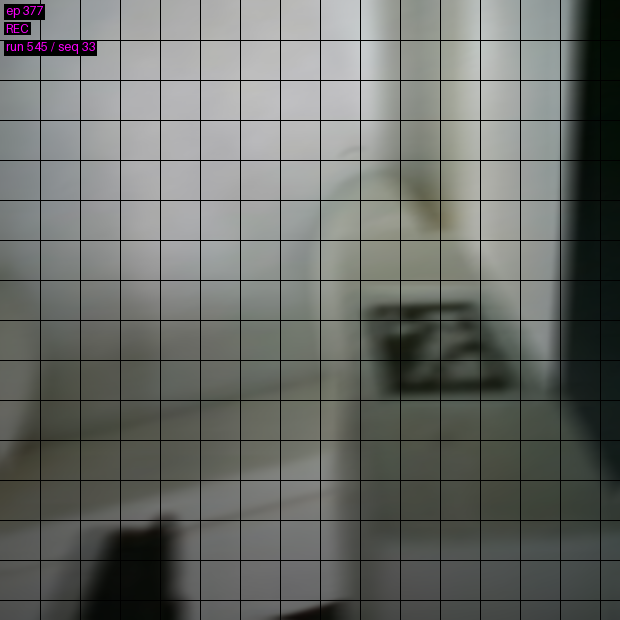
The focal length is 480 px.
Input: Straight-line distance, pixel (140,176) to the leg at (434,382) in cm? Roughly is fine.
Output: about 9 centimetres
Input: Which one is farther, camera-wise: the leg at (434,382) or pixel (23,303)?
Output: pixel (23,303)
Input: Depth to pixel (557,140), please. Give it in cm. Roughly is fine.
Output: about 11 centimetres
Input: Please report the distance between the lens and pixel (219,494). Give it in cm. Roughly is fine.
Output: about 13 centimetres
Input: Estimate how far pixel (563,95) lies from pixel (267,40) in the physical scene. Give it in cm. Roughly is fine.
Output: about 7 centimetres
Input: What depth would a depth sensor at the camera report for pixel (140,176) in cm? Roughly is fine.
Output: about 13 centimetres
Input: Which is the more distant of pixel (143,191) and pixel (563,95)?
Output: pixel (143,191)
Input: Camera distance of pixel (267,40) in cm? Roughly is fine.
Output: about 13 centimetres
